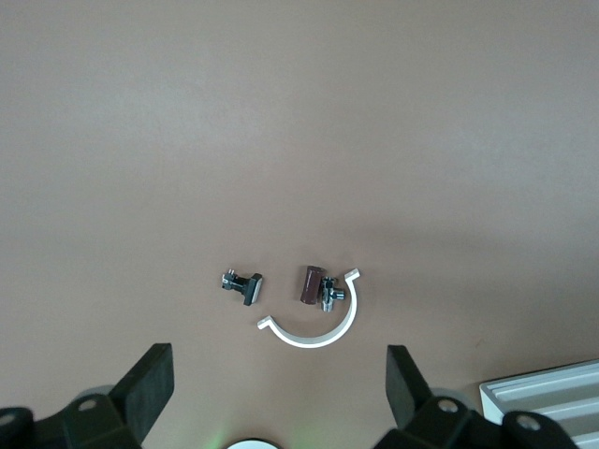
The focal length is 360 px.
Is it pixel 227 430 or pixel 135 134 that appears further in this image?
pixel 227 430

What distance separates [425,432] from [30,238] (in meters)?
0.724

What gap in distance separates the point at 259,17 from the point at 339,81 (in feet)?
0.521

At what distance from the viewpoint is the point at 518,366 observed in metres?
0.675

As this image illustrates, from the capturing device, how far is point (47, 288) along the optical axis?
2.072 feet

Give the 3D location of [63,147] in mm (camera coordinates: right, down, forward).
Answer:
(-394, -134, 592)

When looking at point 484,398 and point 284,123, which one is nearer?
point 284,123

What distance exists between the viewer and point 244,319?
648 mm

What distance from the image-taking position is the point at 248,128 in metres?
0.593

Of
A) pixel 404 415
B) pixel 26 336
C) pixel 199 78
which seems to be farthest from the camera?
pixel 26 336

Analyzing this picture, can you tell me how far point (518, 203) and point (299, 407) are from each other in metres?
0.539

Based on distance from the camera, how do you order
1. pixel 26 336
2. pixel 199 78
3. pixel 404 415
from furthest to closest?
pixel 26 336 > pixel 199 78 > pixel 404 415

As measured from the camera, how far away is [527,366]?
0.676 m

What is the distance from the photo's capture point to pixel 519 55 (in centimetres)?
58.1

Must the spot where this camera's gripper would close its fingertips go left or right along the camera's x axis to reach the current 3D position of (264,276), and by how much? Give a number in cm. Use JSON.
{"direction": "left", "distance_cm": 5.6}

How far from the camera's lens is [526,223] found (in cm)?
62.8

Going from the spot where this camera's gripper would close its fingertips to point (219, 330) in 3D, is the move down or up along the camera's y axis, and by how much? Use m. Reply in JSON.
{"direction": "down", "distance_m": 0.121}

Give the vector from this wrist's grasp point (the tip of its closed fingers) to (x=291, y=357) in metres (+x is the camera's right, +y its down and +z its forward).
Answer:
(-0.010, 0.174, 0.498)

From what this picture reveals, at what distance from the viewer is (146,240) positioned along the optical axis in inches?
24.45

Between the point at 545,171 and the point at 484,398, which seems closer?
the point at 545,171

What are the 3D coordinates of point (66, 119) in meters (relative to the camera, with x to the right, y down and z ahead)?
(-0.383, -0.178, 0.584)

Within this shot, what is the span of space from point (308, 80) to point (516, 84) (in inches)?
13.41

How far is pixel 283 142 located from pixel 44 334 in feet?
1.794

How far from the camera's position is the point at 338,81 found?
583mm

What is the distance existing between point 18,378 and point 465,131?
0.905 meters

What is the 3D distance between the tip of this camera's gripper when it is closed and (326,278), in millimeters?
470

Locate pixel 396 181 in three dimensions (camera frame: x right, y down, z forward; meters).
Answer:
(0.158, -0.079, 0.612)
